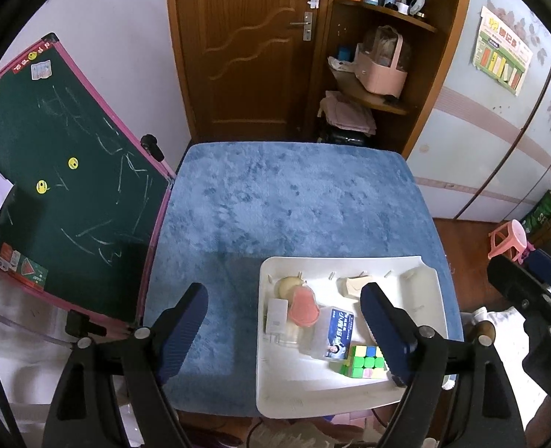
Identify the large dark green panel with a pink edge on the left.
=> A chalkboard
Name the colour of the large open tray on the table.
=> White
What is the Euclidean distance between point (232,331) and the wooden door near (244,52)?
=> 1356 mm
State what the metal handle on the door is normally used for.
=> It is used to open and close the door.
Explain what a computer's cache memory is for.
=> It keeps frequently used data close to the processor so it can be reached faster.
